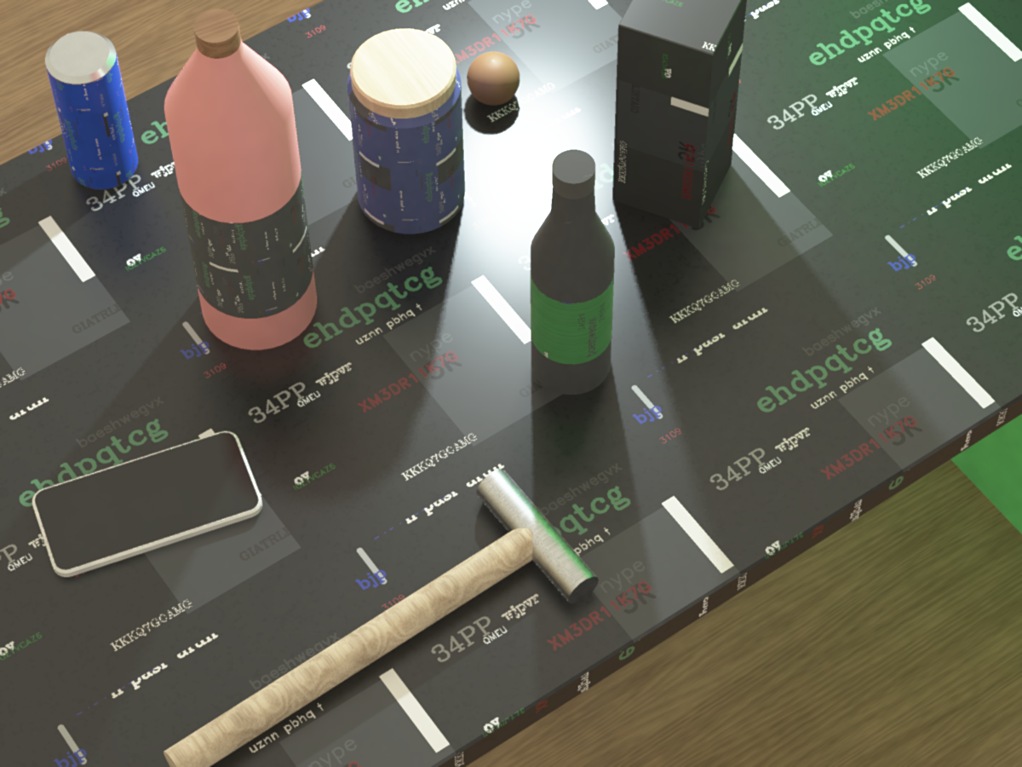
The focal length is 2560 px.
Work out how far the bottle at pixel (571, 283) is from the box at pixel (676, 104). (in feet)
0.6

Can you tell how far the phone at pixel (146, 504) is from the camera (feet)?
6.0

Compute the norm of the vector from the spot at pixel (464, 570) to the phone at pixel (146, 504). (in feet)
0.8

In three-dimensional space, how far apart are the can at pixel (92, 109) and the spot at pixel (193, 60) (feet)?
0.8

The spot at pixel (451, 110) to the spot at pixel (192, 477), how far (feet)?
1.1

